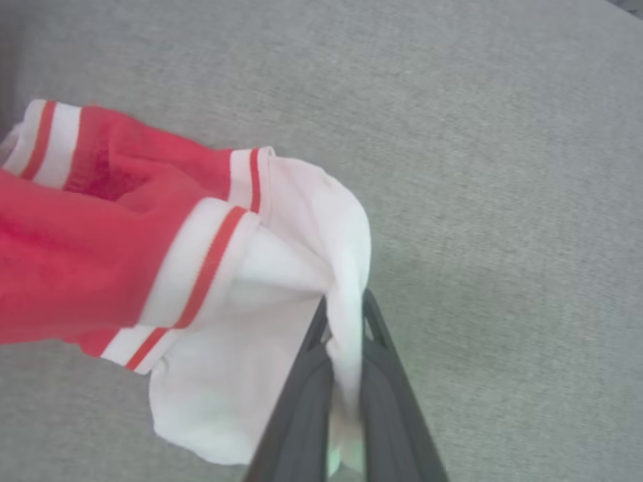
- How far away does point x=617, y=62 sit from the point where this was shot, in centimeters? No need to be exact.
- roughly 21 cm
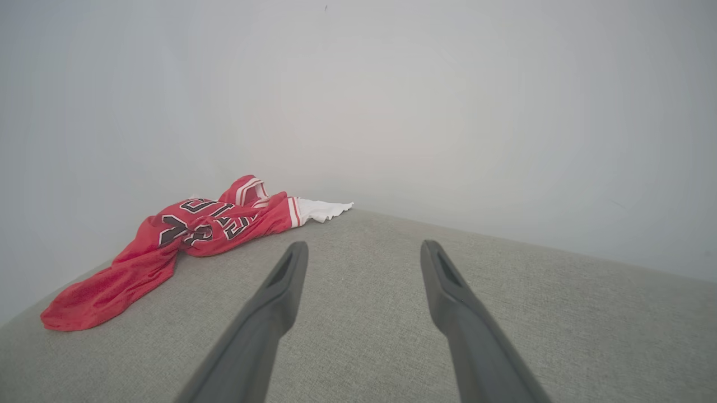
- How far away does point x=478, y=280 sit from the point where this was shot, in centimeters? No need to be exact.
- roughly 31 cm
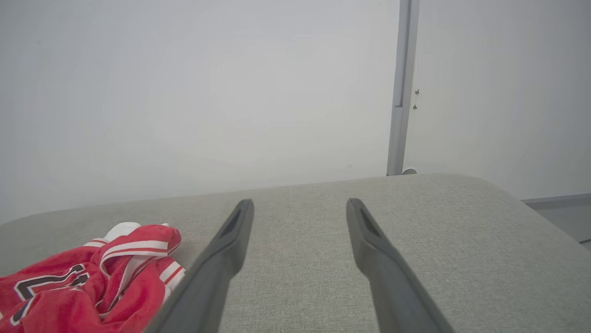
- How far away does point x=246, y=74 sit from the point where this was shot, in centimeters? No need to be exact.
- roughly 53 cm
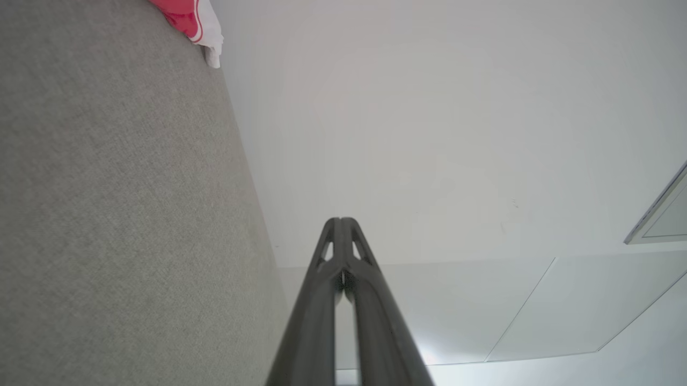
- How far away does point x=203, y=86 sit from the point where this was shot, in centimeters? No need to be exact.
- roughly 28 cm
